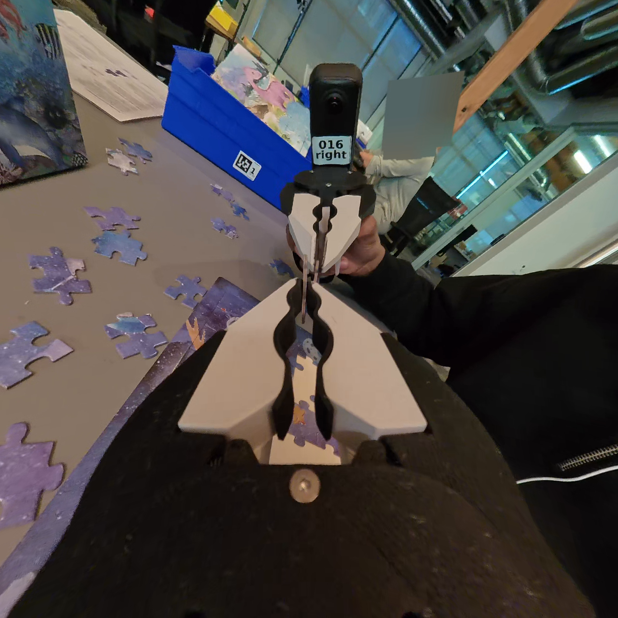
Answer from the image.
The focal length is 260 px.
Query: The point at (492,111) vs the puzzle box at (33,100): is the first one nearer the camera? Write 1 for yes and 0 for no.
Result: 0
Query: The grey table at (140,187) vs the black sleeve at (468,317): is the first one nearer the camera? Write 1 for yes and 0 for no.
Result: 1
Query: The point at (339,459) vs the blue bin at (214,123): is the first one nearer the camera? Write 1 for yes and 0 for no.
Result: 1
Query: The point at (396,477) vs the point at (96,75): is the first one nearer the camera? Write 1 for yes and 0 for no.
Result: 1
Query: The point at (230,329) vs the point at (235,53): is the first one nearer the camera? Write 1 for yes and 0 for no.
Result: 1
